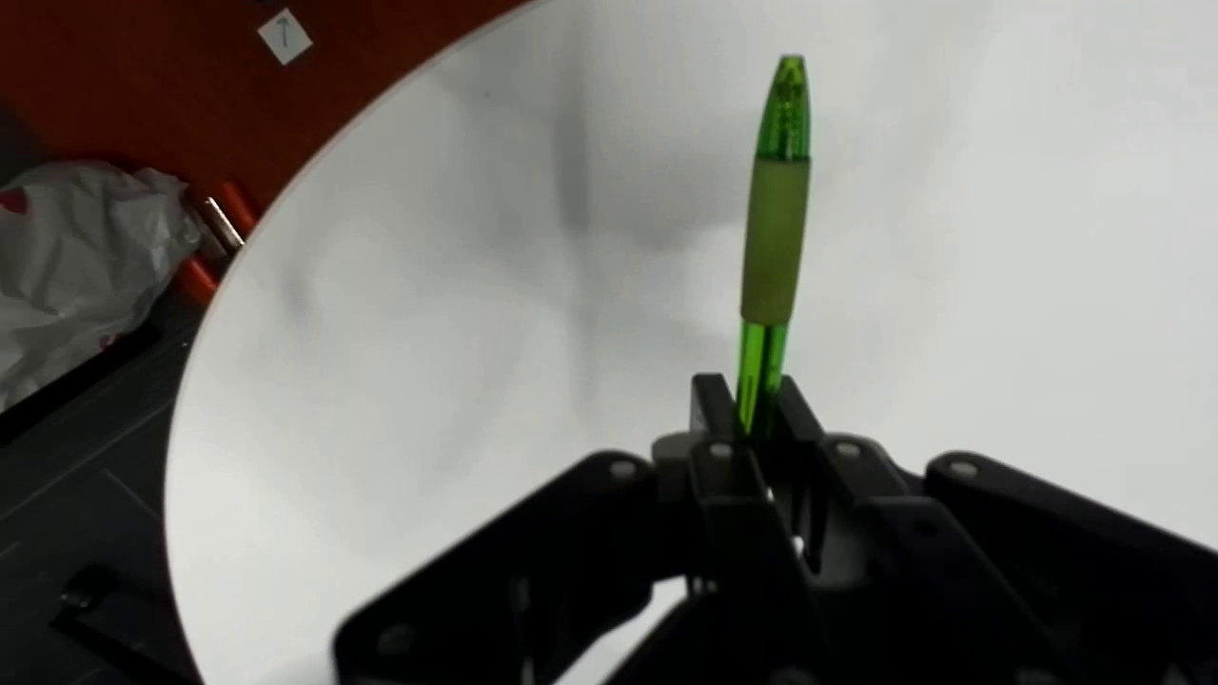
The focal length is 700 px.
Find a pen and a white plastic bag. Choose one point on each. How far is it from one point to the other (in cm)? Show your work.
Pen: at (780, 163), depth ≈ 12.0 cm
White plastic bag: at (99, 231), depth ≈ 87.3 cm
Gap in the image plane ≈ 68.1 cm
Depth gap = 87.3 − 12.0 = 75.3 cm
Straight-line distance = √(gap in the image plane² + depth gap²) = √(68.1² + 75.3²) = 101.5 cm
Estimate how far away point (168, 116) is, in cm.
94.7
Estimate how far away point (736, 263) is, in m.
0.27
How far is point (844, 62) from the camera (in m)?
0.24
